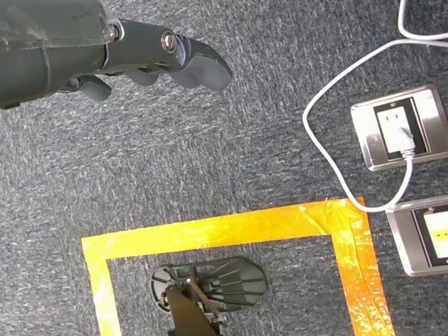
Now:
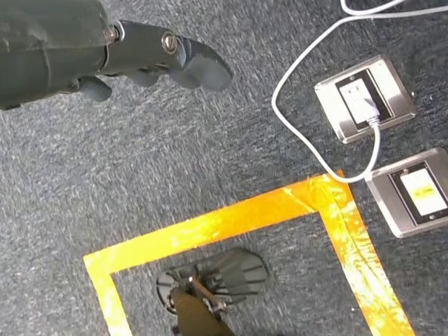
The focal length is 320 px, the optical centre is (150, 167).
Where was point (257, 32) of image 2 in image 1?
[300, 40]
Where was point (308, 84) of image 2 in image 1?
[344, 103]
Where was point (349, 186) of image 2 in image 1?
[367, 215]
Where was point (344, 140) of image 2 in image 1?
[371, 168]
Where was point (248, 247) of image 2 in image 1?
[251, 258]
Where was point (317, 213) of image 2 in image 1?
[328, 236]
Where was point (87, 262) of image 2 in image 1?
[85, 244]
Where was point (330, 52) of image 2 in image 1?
[375, 74]
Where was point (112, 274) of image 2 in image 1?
[108, 261]
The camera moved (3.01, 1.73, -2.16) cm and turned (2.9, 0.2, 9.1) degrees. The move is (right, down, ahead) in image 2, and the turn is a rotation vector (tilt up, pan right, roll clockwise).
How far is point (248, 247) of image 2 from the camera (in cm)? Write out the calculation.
Same point in image 1: (251, 258)
Lens distortion: small
Corrected for the turn = (251, 258) rotated by (-2.9, -0.2, -9.1) degrees = (266, 258)
Shift in x = 266 − 248 = 18 px
Pixels from centre = 266 − 150 = 116 px
Depth = (focal length × move right − pixels from centre × move ahead) ÷ shift = (320 × 3.01 − 116 × (-2.16)) ÷ 18 = (963.2 − (-250.56)) ÷ 18 = 1213.76 ÷ 18 = 67.4 cm
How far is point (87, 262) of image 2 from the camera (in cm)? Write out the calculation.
Same point in image 1: (85, 244)
Lens distortion: small
Corrected for the turn = (85, 244) rotated by (-2.9, -0.2, -9.1) degrees = (97, 271)
Shift in x = 97 − 87 = 10 px
Pixels from centre = 97 − 150 = -53 px
Depth = (focal length × move right − pixels from centre × move ahead) ÷ shift = (320 × 3.01 − (-53) × (-2.16)) ÷ 10 = (963.2 − 114.48) ÷ 10 = 848.72 ÷ 10 = 84.9 cm
